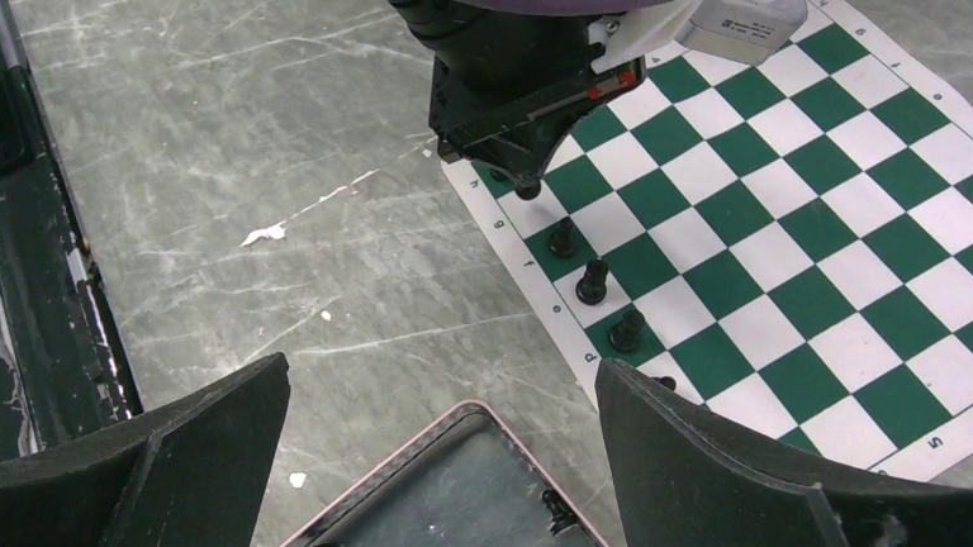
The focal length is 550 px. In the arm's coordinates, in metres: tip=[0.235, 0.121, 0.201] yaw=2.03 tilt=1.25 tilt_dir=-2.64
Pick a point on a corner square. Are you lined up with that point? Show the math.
Corner square: pixel (896, 399)
Going straight down, the gripper lands at: (487, 451)
Offset right in the image ~ 0.236 m
Offset up in the image ~ 0.027 m
Image right, in the arm's axes = (cos(yaw), sin(yaw)) = (cos(2.03), sin(2.03)) = (-0.443, 0.896)
Image up, in the arm's axes = (-sin(yaw), cos(yaw)) = (-0.896, -0.443)
Move = offset right * image right + offset up * image up = 0.236 * (-0.443, 0.896) + 0.027 * (-0.896, -0.443) = (-0.129, 0.199) m
Target = tip + move = (0.235, 0.121) + (-0.129, 0.199) = (0.106, 0.320) m
Distance to move = sqrt((-0.129)**2 + 0.199**2) = 0.237 m
Lined up (within 0.02 m)? 0.237 >= 0.02, so no
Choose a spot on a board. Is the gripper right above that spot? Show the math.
Board: pixel (769, 189)
Going straight down, the gripper lands at: (487, 451)
Offset right in the image ~ 0.193 m
Offset up in the image ~ 0.170 m
Image right, in the arm's axes = (cos(yaw), sin(yaw)) = (cos(2.03), sin(2.03)) = (-0.443, 0.896)
Image up, in the arm's axes = (-sin(yaw), cos(yaw)) = (-0.896, -0.443)
Move = offset right * image right + offset up * image up = 0.193 * (-0.443, 0.896) + 0.170 * (-0.896, -0.443) = (-0.238, 0.098) m
Target = tip + move = (0.235, 0.121) + (-0.238, 0.098) = (-0.003, 0.219) m
Distance to move = sqrt((-0.238)**2 + 0.098**2) = 0.257 m
Lined up (within 0.02 m)? 0.257 >= 0.02, so no
